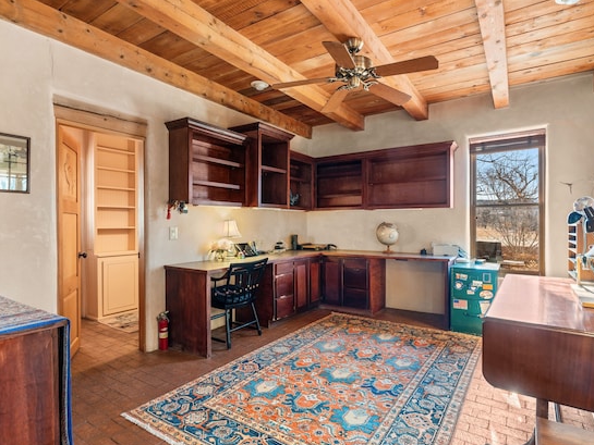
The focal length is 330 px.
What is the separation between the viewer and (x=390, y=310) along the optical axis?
181 inches

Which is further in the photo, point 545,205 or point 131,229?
point 131,229

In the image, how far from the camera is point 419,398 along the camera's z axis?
230 centimetres

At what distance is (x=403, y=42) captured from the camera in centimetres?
280

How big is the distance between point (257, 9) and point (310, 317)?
3431mm

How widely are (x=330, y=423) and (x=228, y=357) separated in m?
1.35

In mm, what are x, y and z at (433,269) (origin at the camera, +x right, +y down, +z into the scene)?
(1856, 636, 4383)

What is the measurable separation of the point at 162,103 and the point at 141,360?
2493mm

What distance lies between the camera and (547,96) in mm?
3638

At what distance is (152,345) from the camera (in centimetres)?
333

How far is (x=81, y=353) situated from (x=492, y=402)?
11.8ft

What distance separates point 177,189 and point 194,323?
134 cm

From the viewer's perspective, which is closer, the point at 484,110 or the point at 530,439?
the point at 530,439

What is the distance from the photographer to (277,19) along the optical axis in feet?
8.31

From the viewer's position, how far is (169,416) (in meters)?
2.17

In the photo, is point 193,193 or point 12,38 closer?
point 12,38

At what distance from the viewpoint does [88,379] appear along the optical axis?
107 inches

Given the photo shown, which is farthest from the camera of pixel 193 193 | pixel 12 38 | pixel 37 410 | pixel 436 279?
pixel 436 279

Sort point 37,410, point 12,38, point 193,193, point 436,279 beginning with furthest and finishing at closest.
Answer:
point 436,279
point 193,193
point 12,38
point 37,410

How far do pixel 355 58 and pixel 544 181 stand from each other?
2907mm

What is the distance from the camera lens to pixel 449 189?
409 cm

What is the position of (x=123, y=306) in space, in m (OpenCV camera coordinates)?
(-2.41, 1.17, 4.70)

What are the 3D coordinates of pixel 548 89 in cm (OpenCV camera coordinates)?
(289, -152, 363)
